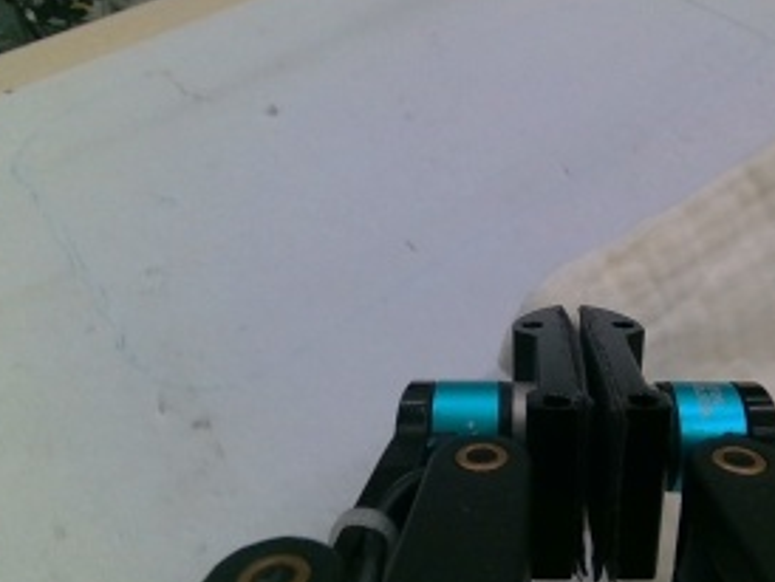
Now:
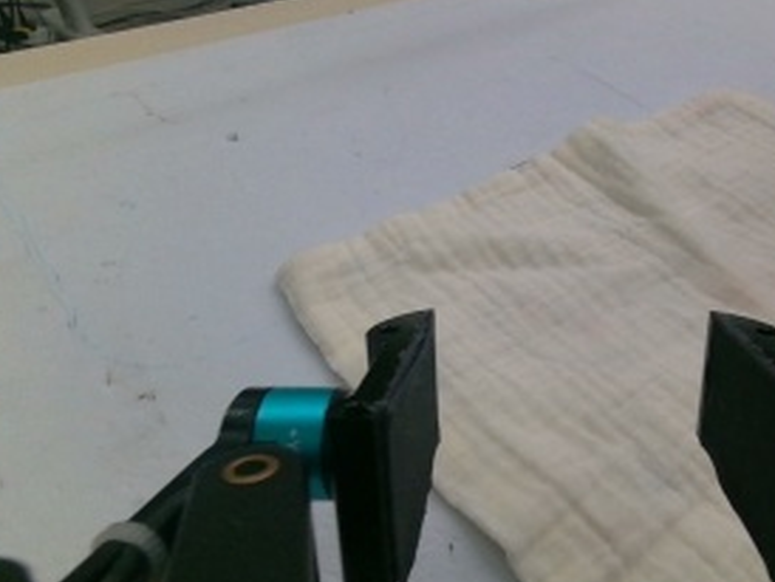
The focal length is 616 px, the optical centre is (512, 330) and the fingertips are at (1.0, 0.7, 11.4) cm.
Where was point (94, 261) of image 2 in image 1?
[138, 269]
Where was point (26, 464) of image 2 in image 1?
[86, 509]
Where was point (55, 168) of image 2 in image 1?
[93, 165]
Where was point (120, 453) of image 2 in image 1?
[179, 492]
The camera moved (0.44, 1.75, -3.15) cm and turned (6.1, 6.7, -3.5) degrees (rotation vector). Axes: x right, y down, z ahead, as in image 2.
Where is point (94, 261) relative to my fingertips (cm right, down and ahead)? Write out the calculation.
Same point in image 1: (138, 269)
Lens distortion: small
With the camera's turn undone = (138, 269) rotated by (-6.1, -6.7, 3.5) degrees = (38, 306)
Disparity in x = 38 - 94 = -56 px
Pixels from centre = 38 - 512 = -474 px
Depth = (focal length * move right - pixels from centre * move ahead) / disparity = (616 * 0.44 - (-474) * (-3.15)) / (-56) = (271.04 - 1493.1) / (-56) = -1222.06 / (-56) = 21.8 cm
Right of the camera = (x - centre x) * depth / focal length = (94 - 512) * 21.8 / 616 = -14.8 cm
Down from the camera = (y - centre y) * depth / focal length = (261 - 330) * 21.8 / 616 = -2.4 cm
Offset = (right, down, depth) - fingertips = (-14.8, -2.4, 21.8) - (1.0, 0.7, 11.4) = (-15.8, -3.1, 10.4) cm
Between the fingers? no
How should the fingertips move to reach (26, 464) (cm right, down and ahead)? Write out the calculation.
Same point in image 1: (86, 509)
Lens distortion: small
With the camera's turn undone = (86, 509) rotated by (-6.1, -6.7, 3.5) degrees = (-64, 572)
Disparity in y = 572 - 464 = 108 px
Pixels from centre = 572 - 330 = 242 px
Depth = (focal length * move down - pixels from centre * move ahead) / disparity = (616 * 1.75 - 242 * (-3.15)) / 108 = (1078 - (-762.3)) / 108 = 1840.3 / 108 = 17.0 cm
Right of the camera ~ -13.6 cm
Down from the camera ~ 3.7 cm
Offset = (right, down, depth) - fingertips = (-13.6, 3.7, 17.0) - (1.0, 0.7, 11.4) = (-14.6, 3.0, 5.6) cm
Between the fingers? no
